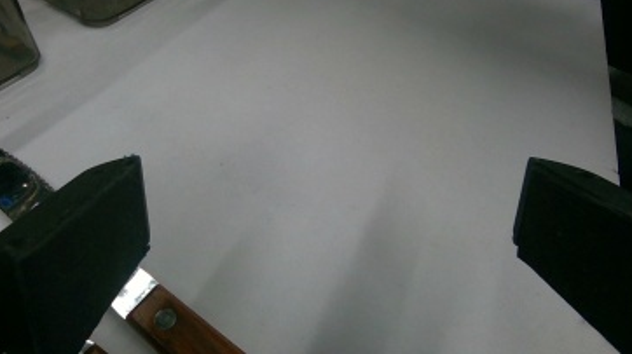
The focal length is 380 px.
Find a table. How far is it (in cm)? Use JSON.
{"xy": [346, 93], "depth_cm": 19.3}
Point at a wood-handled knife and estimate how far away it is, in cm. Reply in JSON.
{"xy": [171, 325], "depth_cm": 10.8}
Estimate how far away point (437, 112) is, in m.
0.196
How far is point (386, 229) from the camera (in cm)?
14.8
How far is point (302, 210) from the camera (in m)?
0.147
